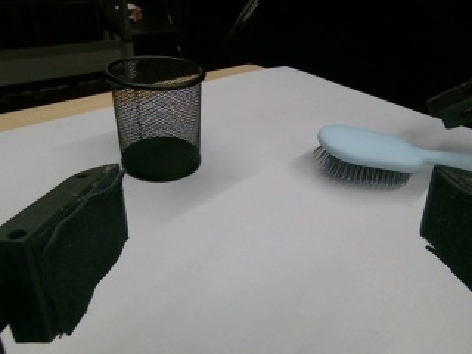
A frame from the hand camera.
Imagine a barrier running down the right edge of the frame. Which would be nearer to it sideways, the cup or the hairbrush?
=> the hairbrush
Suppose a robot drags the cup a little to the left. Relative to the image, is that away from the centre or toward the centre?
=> away from the centre
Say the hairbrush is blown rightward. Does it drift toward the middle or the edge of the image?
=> the edge
